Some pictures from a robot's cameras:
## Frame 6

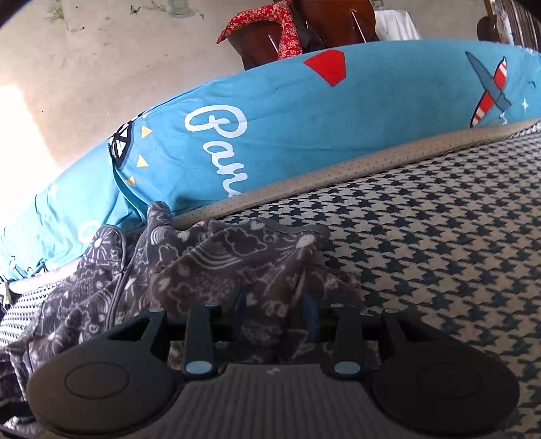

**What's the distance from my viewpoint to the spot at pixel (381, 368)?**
5.2 centimeters.

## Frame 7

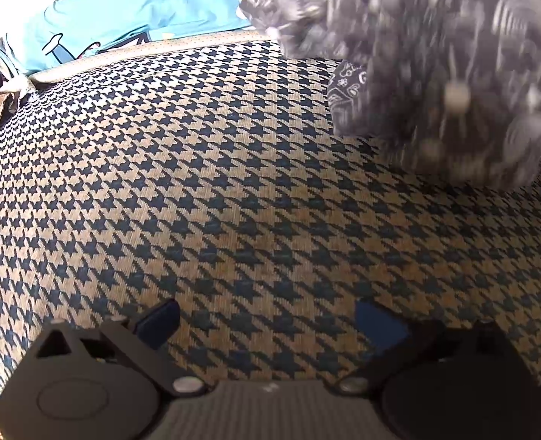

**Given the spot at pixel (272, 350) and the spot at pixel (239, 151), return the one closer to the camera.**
The spot at pixel (272, 350).

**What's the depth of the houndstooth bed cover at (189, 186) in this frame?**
18.0 centimeters.

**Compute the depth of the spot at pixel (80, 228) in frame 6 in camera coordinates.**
36.2 centimeters.

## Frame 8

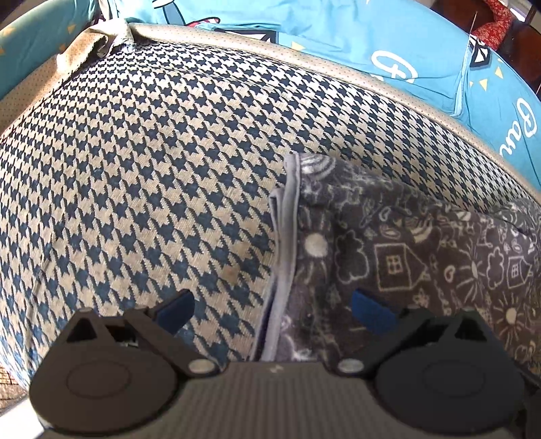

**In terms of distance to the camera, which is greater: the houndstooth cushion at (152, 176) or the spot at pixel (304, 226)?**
The houndstooth cushion at (152, 176).

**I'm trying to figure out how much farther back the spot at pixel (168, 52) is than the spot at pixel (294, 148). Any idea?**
5.0 centimeters.

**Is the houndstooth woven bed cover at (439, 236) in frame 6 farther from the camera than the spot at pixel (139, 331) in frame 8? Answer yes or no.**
Yes.

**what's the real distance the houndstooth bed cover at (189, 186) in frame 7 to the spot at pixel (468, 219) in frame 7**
19.4 centimeters.

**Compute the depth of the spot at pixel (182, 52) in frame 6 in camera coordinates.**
98.0 centimeters.

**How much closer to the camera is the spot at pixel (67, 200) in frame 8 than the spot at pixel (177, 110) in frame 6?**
13.6 centimeters.

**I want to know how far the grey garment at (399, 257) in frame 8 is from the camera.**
17.5 centimeters.

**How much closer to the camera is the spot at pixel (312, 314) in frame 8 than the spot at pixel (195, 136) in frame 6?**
17.8 centimeters.

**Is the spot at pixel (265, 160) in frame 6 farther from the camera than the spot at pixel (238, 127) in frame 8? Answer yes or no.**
Yes.

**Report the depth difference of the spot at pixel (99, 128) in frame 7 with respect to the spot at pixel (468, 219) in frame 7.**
6.2 centimeters.

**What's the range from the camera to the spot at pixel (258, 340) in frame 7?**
12.6 centimeters.

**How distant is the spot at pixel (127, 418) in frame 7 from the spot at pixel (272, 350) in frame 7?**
8.9 centimeters.

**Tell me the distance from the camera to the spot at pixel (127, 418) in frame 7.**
4.2 centimeters.

